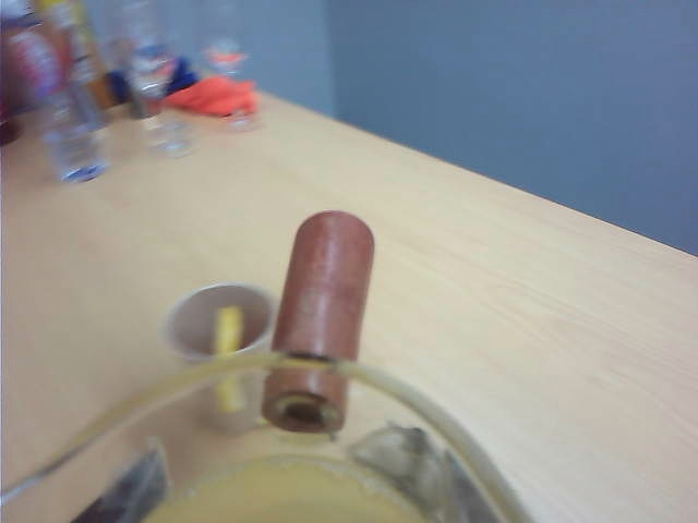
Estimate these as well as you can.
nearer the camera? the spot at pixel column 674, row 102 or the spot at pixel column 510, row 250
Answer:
the spot at pixel column 510, row 250
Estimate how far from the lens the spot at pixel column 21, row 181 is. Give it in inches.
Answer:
~28.2 inches
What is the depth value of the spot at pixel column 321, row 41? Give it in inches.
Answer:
~97.5 inches
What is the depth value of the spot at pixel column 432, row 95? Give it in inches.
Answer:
~81.4 inches
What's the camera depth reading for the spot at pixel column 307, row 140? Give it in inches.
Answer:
~31.6 inches
